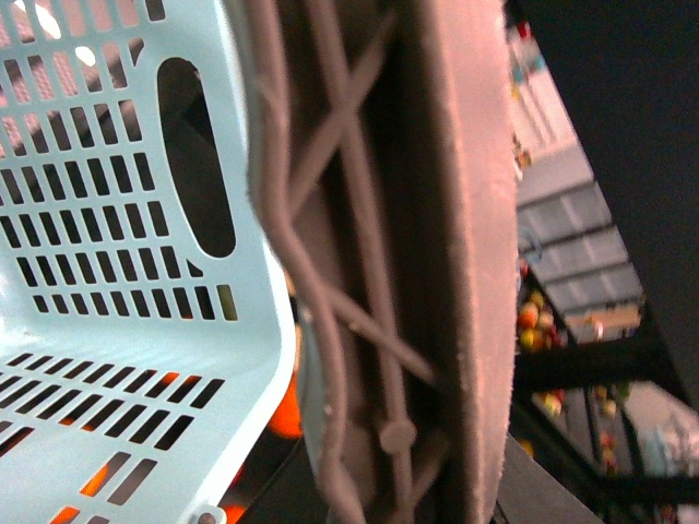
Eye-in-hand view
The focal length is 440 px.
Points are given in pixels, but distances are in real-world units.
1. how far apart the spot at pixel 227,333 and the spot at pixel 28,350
14.2 cm.
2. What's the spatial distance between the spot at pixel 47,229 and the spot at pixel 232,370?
15.1 cm.
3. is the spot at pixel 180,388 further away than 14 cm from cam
Yes.
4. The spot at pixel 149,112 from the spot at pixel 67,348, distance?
17.0 cm.
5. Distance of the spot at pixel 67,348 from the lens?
29.0 cm.
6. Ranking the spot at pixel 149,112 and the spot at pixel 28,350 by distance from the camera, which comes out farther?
The spot at pixel 28,350.
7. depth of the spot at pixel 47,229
27.6 cm.
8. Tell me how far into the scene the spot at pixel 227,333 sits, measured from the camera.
27.4 cm.
